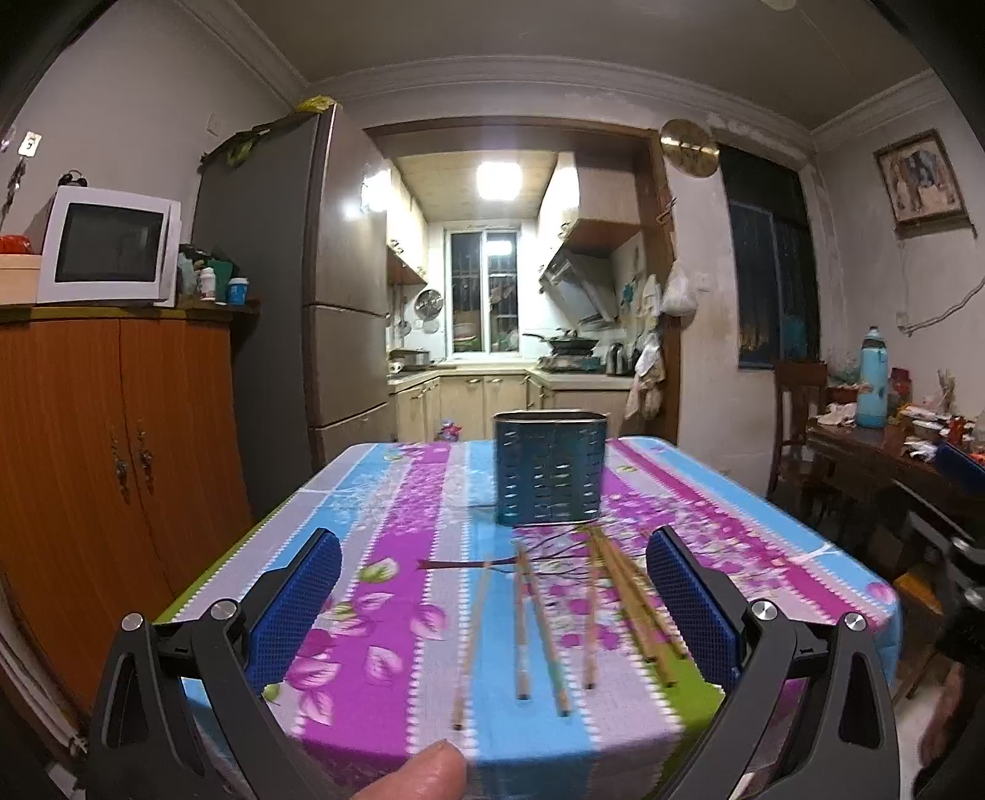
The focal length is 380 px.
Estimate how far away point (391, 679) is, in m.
0.225
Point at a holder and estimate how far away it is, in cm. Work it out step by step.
Position in the image: (549, 471)
Endpoints: (493, 468), (603, 466)
Apparent span = sqrt((603 - 493)**2 + (468 - 466)**2) = 110 px
Actual span ~ 14.1 cm
Distance = focal length * actual span / apparent span = 380 * 14.1 / 110 = 48.7 cm
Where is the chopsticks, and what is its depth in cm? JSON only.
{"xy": [547, 638], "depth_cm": 27.2}
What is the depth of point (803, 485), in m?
1.325
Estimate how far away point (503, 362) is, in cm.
366.0
